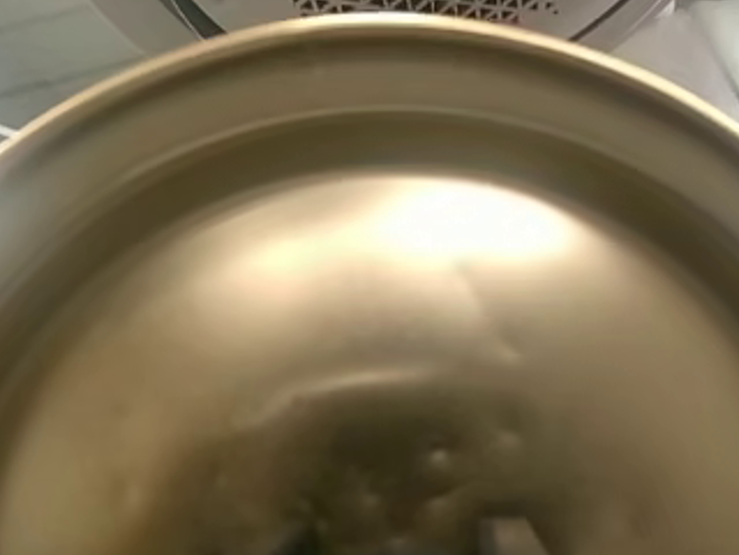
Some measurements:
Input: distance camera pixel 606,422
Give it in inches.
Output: About 5.4 in.
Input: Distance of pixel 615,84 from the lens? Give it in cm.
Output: Estimated at 13.3 cm.
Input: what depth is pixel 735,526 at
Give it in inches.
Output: I'd say 5.3 in.
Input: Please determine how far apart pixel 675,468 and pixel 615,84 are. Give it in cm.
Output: About 6.0 cm.
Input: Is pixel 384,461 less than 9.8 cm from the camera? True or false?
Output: False.
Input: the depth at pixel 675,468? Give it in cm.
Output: Looks like 13.5 cm.
